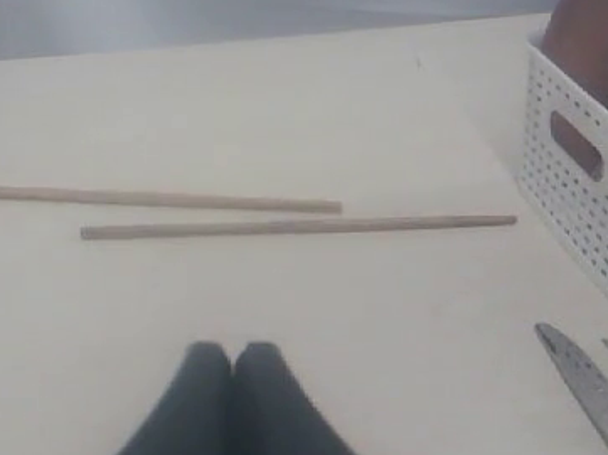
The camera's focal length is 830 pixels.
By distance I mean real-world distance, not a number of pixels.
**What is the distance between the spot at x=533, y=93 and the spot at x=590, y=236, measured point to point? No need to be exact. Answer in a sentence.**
The direct distance between the spot at x=533, y=93 and the spot at x=590, y=236 works out to 86mm.

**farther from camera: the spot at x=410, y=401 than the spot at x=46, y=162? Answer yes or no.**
No.

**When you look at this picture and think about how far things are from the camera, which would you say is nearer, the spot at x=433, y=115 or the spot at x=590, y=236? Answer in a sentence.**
Comparing the spot at x=433, y=115 and the spot at x=590, y=236, the smaller distance from the camera belongs to the spot at x=590, y=236.

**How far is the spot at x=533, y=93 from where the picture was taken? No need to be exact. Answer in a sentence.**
The spot at x=533, y=93 is at a depth of 457mm.

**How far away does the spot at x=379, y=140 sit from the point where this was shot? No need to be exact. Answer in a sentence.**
From where the picture was taken, the spot at x=379, y=140 is about 543mm away.

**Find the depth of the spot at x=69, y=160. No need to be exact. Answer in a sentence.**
From the lens, the spot at x=69, y=160 is about 524mm away.

